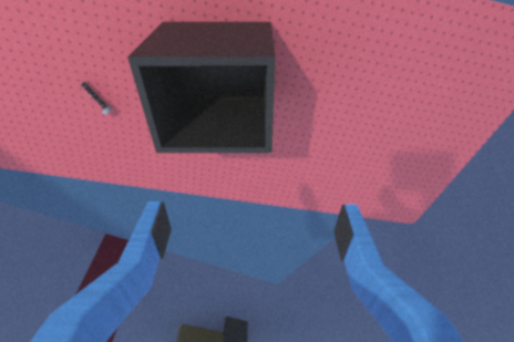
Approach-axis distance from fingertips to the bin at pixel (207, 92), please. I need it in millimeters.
Roughly 177 millimeters ahead of the tips.
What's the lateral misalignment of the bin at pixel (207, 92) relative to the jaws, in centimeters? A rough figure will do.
Probably 5 centimeters to the left.
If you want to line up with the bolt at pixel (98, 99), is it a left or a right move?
Confirmed: left.
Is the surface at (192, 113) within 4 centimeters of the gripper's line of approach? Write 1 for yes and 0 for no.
0
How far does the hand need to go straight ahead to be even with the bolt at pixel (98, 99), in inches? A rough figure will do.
Still 7 inches.
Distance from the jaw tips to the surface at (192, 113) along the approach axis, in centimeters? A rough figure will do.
15 centimeters.
